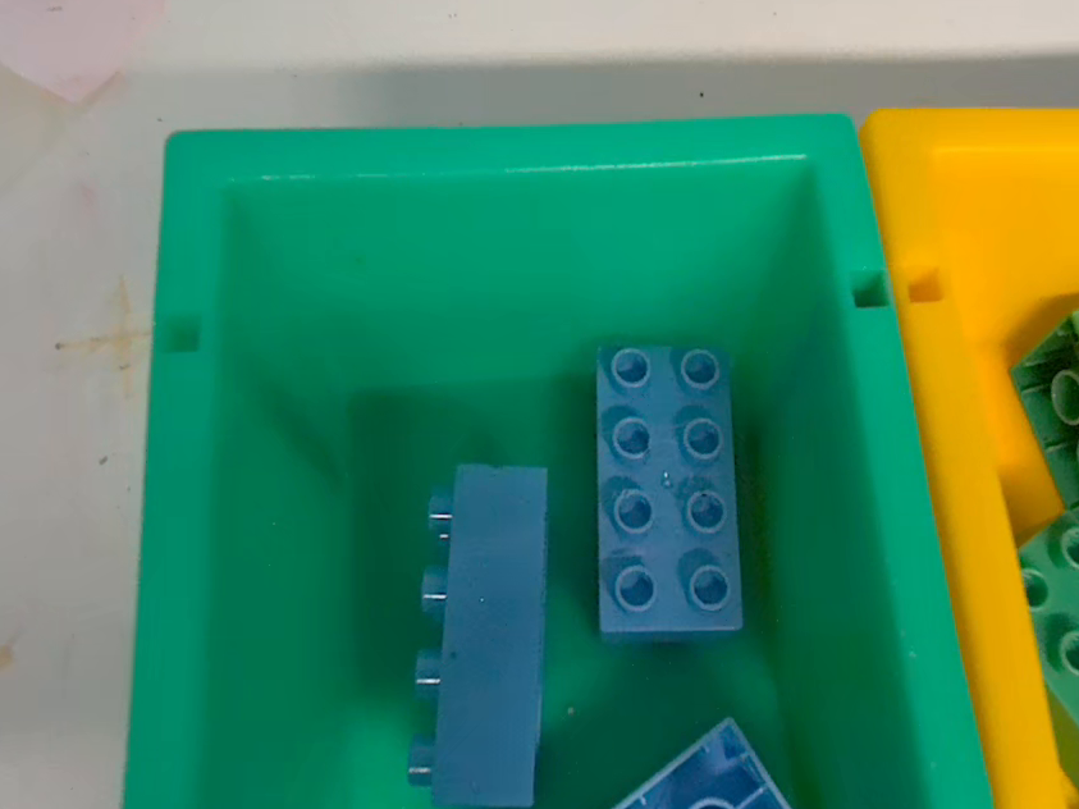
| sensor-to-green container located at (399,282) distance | 6.8 inches |
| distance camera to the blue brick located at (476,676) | 6.6 inches |
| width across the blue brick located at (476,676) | 0.8 inches |
